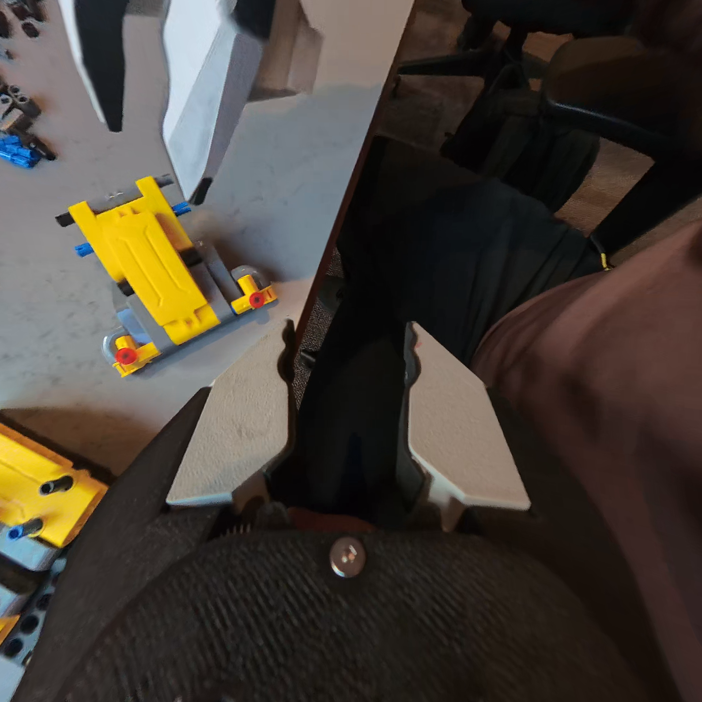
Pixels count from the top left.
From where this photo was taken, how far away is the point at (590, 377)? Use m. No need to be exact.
Estimated at 0.16 m.
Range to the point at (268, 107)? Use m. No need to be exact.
That's 0.20 m.
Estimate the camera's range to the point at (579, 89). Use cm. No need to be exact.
Estimated at 23 cm.
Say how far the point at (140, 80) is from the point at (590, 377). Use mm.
~330 mm
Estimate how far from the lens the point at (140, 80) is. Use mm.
I'd say 193 mm.
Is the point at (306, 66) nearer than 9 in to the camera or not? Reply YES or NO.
YES
